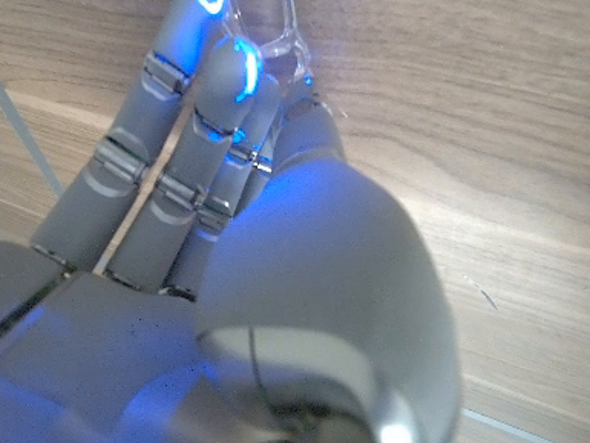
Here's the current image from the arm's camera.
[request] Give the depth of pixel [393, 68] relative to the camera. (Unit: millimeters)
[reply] Roughly 153 millimeters from the viewpoint.
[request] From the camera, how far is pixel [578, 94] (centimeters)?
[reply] It's about 14.5 centimeters away.
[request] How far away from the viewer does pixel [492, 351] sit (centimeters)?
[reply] 29.0 centimeters.
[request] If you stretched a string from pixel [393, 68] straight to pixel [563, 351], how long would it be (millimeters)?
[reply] Somewhere around 226 millimeters.
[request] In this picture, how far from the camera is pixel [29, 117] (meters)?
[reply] Roughly 0.241 meters.
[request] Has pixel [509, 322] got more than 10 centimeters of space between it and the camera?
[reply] Yes
